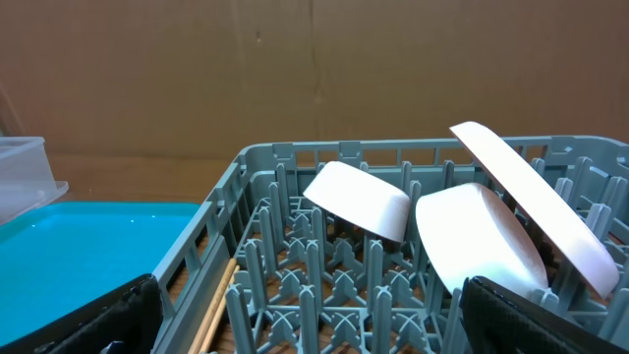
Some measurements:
How far are you from the white bowl located at (346, 191)? Measure from the fingertips. Answer in meters. Leave out the unit.
0.218
